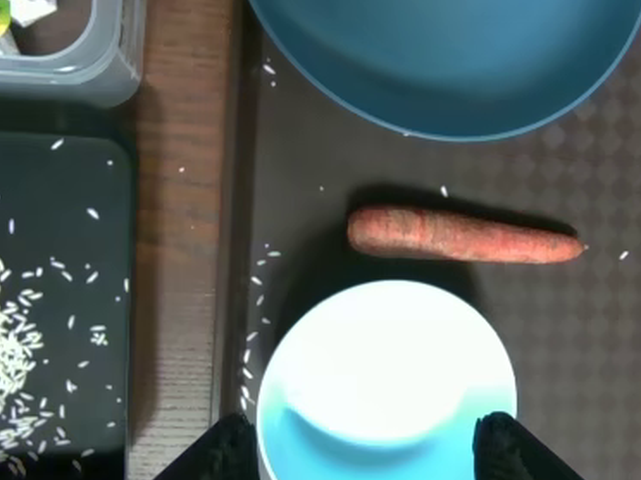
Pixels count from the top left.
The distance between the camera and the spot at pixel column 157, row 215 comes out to 0.284 meters.
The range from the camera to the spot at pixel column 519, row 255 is 0.283 meters.
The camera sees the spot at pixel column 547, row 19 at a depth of 0.289 meters.
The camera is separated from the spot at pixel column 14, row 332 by 0.276 meters.
